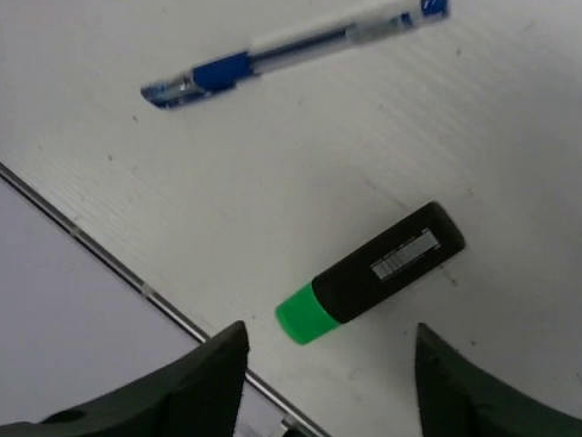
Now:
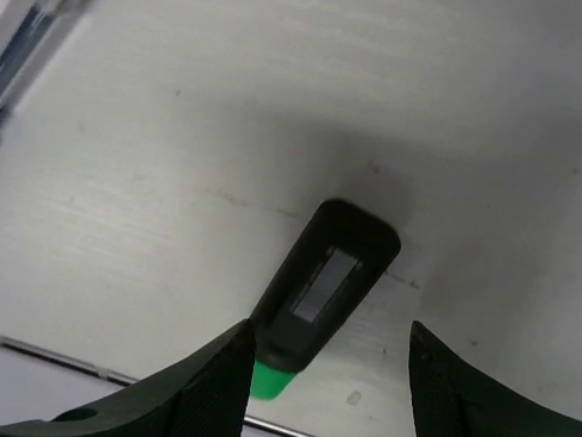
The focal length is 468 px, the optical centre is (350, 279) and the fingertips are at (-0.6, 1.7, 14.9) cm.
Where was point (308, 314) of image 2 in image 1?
[382, 273]
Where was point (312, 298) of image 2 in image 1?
[392, 261]
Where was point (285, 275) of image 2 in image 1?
[373, 245]
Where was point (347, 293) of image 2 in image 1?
[418, 264]
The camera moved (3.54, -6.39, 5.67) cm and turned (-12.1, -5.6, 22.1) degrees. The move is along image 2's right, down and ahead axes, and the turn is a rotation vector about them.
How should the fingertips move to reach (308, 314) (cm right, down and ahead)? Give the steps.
Same point in image 1: (382, 273)
Lens distortion: small
Corrected for the turn = (382, 273) rotated by (12.1, 5.6, -22.1) degrees = (405, 153)
Shift in y = 153 - 314 = -161 px
Pixels from centre = 153 - 279 = -126 px
Depth = (focal length * move down - pixels from centre * move ahead) / shift = (468 * (-6.39) - (-126) * 5.67) / (-161) = (-2990.52 - (-714.42)) / (-161) = -2276.1 / (-161) = 14.1 cm
Right of the camera = (x - centre x) * depth / focal length = (308 - 350) * 14.1 / 468 = -1.3 cm
Down from the camera = (y - centre y) * depth / focal length = (314 - 279) * 14.1 / 468 = 1.1 cm
Offset = (right, down, depth) - fingertips = (-1.3, 1.1, 14.1) - (-0.6, 1.7, 14.9) = (-0.7, -0.6, -0.8) cm
Would closing now pinch that exact spot? yes
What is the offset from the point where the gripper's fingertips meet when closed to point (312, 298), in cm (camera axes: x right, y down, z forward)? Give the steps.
Same point in image 1: (392, 261)
Lens distortion: small
Corrected for the turn = (392, 261) rotated by (12.1, 5.6, -22.1) degrees = (410, 137)
Shift in y = 137 - 298 = -161 px
Pixels from centre = 137 - 279 = -142 px
Depth = (focal length * move down - pixels from centre * move ahead) / shift = (468 * (-6.39) - (-142) * 5.67) / (-161) = (-2990.52 - (-805.14)) / (-161) = -2185.38 / (-161) = 13.6 cm
Right of the camera = (x - centre x) * depth / focal length = (312 - 350) * 13.6 / 468 = -1.1 cm
Down from the camera = (y - centre y) * depth / focal length = (298 - 279) * 13.6 / 468 = 0.6 cm
Offset = (right, down, depth) - fingertips = (-1.1, 0.6, 13.6) - (-0.6, 1.7, 14.9) = (-0.5, -1.1, -1.3) cm
Would closing now pinch that exact spot? no
